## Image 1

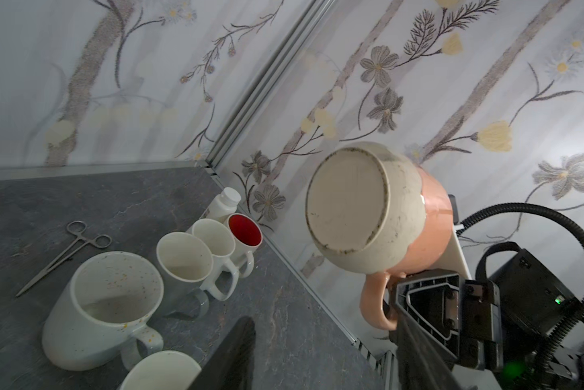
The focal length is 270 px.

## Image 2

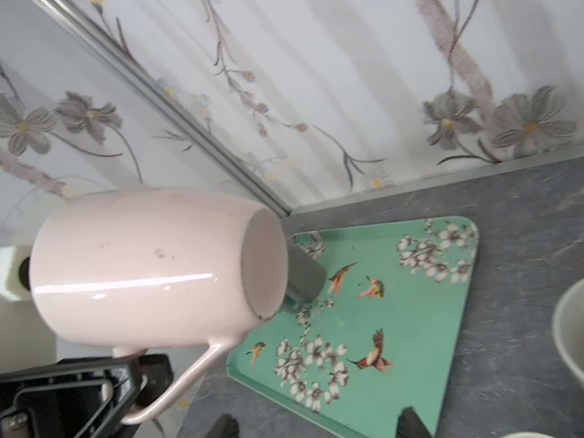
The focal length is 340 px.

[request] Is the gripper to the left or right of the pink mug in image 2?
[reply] Right.
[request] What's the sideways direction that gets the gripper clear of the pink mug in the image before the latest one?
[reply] Left.
